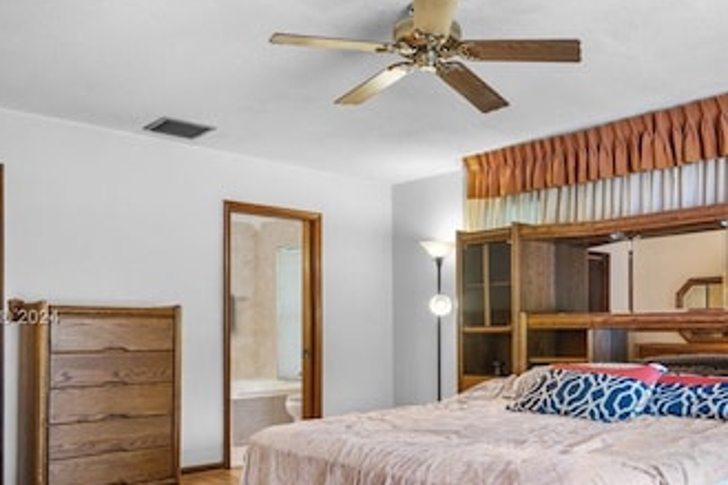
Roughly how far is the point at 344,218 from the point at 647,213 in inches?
108

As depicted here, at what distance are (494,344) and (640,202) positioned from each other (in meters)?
1.44

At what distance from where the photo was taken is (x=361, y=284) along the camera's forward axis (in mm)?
6029

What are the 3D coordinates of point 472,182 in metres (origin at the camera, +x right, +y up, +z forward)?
(0.87, 0.46, 5.26)

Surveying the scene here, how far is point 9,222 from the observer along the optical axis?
15.1 ft

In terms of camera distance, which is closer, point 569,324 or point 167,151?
point 569,324

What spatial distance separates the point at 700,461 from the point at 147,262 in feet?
13.1

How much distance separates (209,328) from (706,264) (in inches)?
138

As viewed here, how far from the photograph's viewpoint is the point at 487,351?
188 inches

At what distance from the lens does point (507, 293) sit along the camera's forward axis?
460 centimetres

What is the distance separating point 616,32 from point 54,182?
3.59 meters

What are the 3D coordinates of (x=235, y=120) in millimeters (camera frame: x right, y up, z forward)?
(-777, 754, 4600)

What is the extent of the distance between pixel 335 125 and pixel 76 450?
253 cm

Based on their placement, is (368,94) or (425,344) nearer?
(368,94)

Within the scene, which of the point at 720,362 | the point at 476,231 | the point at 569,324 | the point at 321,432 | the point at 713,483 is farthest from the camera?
the point at 476,231

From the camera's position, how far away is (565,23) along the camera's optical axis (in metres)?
2.90

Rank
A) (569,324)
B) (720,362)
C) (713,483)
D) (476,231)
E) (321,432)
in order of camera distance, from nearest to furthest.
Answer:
(713,483) < (321,432) < (720,362) < (569,324) < (476,231)

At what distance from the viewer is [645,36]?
2988mm

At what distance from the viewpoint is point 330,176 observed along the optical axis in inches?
234

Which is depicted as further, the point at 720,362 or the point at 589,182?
the point at 589,182

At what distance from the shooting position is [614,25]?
9.51 ft

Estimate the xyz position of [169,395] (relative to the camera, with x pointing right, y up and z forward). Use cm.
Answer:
(-124, -101, 456)

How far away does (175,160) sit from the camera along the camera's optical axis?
17.0 feet
